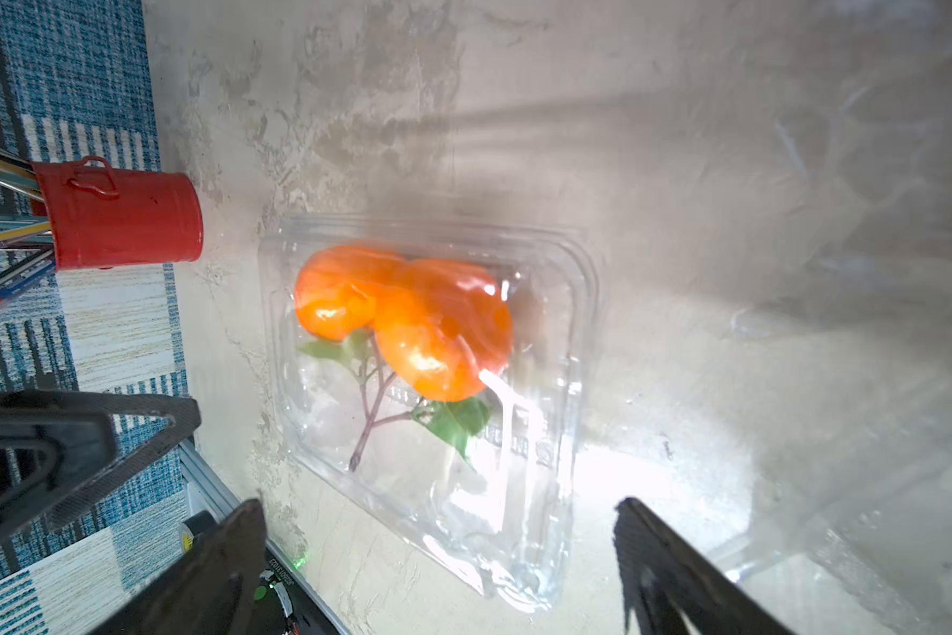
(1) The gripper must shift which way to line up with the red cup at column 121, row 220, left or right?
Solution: left
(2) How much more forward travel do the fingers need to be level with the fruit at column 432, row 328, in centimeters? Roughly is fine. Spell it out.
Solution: eight centimetres
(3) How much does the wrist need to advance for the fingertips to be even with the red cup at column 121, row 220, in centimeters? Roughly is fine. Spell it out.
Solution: twenty-eight centimetres
